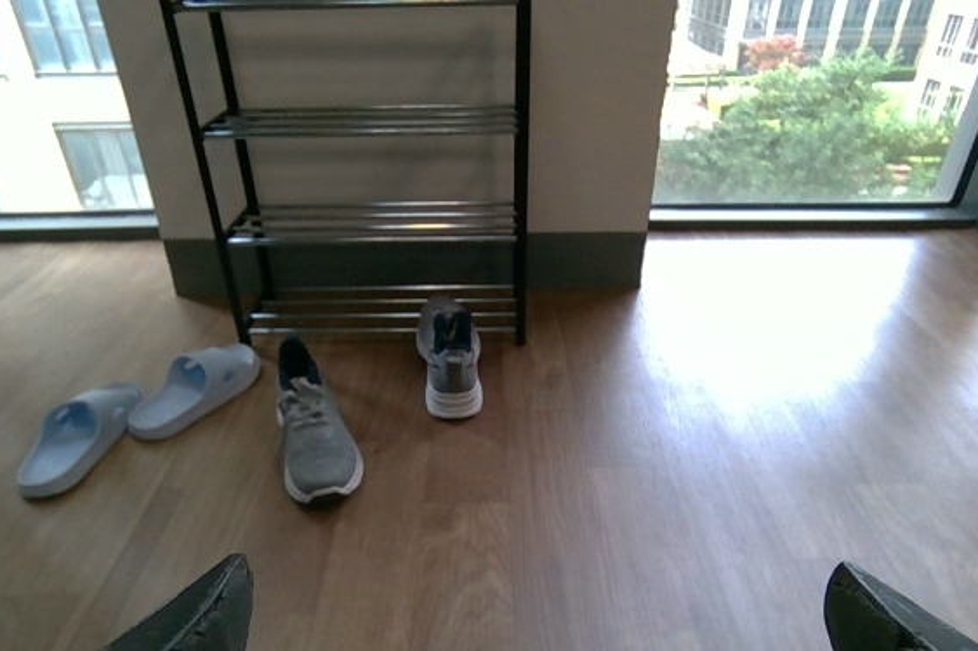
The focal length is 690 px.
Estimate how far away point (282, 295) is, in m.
1.483
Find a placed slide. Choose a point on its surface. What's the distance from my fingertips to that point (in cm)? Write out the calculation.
Where the fingertips would meet: pixel (537, 580), depth ~ 10.0 cm
Placed slide: pixel (207, 377), depth ~ 110.1 cm
Forward = object depth - fingertip depth = 110.1 - 10.0 = 100.1 cm
Right of the fingertips ~ -44.8 cm
Down from the fingertips ~ -9.8 cm
Total distance = sqrt(forward**2 + right**2 + down**2) = sqrt(100.1**2 + (-44.8)**2 + (-9.8)**2) = 110.1 cm
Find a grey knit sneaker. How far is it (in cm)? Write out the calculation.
Position in the image: (450, 348)
Edge pixels: (426, 360), (481, 351)
Apparent size = sqrt((481 - 426)**2 + (360 - 351)**2) = 56 px
Real size ~ 8.7 cm
Depth = focal length * real size / apparent size = 690 * 8.7 / 56 = 107.2 cm
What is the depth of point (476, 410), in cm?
108.0
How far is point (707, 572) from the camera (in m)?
0.805
